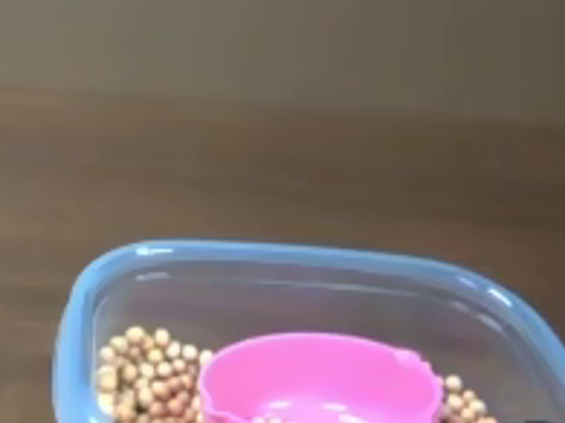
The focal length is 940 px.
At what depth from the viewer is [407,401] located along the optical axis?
1.068ft

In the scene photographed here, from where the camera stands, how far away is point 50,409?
360 millimetres

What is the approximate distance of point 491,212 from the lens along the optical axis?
0.565 m

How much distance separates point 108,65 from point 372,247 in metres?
0.218

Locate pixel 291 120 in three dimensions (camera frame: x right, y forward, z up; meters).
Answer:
(0.003, 0.631, 0.060)

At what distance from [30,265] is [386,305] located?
6.84 inches

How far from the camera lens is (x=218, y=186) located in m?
0.537

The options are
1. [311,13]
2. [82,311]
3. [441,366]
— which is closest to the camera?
[82,311]

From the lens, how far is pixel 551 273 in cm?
52.0

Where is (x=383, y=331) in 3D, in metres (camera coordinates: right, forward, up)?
(0.034, 0.363, -0.042)

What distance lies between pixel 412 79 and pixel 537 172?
0.097 m

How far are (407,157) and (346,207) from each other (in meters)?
0.082

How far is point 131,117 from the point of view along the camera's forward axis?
593mm

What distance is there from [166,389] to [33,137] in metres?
0.263

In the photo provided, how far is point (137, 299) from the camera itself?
0.335 meters

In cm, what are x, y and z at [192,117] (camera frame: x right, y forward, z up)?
(-5.8, 60.7, 6.0)

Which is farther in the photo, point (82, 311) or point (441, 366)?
point (441, 366)

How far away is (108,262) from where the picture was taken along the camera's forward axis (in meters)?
0.323

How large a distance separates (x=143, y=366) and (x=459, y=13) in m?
0.387

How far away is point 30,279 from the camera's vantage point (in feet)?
1.404

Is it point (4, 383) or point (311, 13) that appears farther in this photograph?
point (311, 13)

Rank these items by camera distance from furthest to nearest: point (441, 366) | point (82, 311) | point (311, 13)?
point (311, 13)
point (441, 366)
point (82, 311)

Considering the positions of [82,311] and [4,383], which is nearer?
[82,311]
